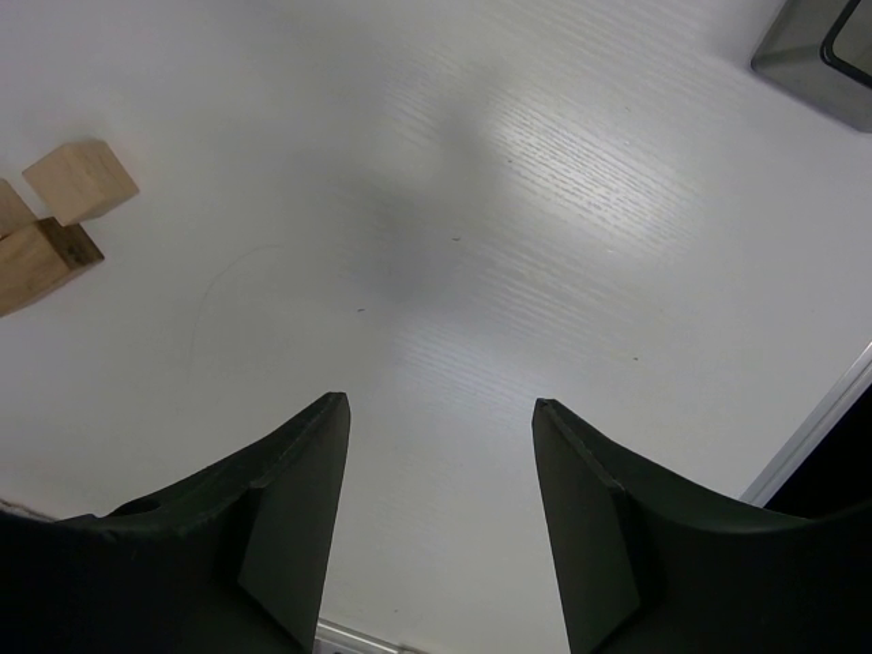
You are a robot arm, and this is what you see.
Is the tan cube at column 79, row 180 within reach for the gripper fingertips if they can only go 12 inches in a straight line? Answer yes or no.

Yes

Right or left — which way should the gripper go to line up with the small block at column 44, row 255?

Left

